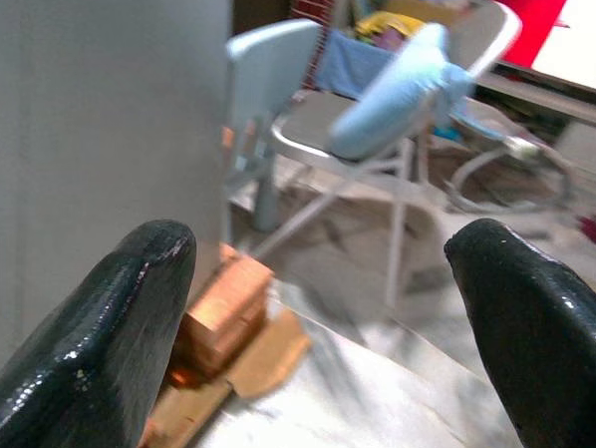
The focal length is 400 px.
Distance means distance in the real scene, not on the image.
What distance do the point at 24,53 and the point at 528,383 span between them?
38.3 cm

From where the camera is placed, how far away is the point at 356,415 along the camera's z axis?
876 millimetres

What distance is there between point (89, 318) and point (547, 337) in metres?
0.074

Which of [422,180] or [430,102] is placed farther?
[422,180]

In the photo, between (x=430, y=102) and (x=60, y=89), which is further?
(x=430, y=102)

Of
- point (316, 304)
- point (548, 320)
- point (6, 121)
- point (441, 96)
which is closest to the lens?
point (548, 320)

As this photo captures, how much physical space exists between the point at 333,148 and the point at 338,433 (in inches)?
23.75

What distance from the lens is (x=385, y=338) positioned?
1044 mm

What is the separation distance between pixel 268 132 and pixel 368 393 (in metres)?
0.662

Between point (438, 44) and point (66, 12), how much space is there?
29.95 inches

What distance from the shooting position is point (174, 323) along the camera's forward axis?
0.095 m

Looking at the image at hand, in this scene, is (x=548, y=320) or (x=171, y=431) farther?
(x=171, y=431)

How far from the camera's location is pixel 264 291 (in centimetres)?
90.7

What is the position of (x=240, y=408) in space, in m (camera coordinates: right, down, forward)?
(-0.121, 0.387, 0.846)

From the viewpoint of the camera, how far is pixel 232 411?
0.838 metres

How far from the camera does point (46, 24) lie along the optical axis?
31.4 cm

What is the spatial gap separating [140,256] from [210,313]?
74.8cm

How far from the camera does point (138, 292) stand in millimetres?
68

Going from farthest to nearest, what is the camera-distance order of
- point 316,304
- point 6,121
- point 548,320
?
point 316,304
point 6,121
point 548,320

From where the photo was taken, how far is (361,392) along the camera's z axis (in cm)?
91.8

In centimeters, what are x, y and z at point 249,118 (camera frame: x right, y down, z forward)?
(-10.6, -23.2, 87.6)

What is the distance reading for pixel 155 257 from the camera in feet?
0.249

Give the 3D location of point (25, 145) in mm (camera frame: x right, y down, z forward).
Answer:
(-234, -68, 337)
